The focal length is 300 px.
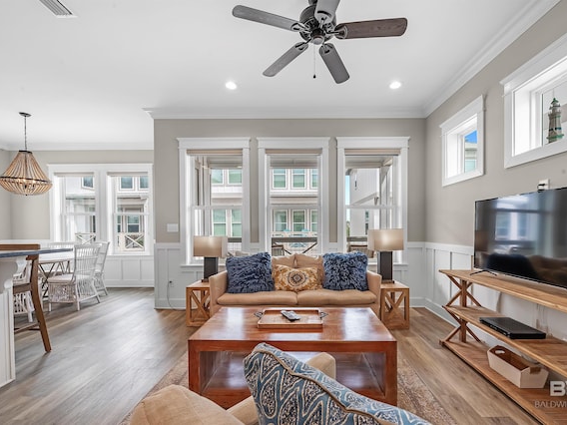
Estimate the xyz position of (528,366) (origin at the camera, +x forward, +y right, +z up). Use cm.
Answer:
(201, 168, -106)

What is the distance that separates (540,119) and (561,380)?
6.42ft

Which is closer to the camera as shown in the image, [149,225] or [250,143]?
[250,143]

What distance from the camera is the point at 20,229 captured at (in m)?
6.03

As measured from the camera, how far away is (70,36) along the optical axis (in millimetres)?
2674

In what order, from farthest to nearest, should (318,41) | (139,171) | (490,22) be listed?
1. (139,171)
2. (490,22)
3. (318,41)

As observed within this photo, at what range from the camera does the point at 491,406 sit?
191cm

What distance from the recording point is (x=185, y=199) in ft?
14.5

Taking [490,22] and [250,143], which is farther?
[250,143]

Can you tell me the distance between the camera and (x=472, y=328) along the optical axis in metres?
3.06

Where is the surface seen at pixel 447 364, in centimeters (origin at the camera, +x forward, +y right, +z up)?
(250, 138, -128)

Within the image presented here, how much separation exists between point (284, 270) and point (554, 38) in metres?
3.11

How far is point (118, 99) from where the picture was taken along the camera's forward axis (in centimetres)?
400

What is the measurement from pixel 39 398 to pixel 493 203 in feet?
12.1

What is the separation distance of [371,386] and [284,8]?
9.10 feet

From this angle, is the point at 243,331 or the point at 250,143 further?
the point at 250,143

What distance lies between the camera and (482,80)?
2.93 m

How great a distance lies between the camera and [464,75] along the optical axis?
3156 mm

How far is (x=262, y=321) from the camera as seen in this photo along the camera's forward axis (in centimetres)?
227

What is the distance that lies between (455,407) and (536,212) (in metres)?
1.38

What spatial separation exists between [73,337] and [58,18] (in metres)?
3.03

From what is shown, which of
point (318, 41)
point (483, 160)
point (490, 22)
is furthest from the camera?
point (483, 160)

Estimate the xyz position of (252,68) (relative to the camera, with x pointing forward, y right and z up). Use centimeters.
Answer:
(319, -32, 150)
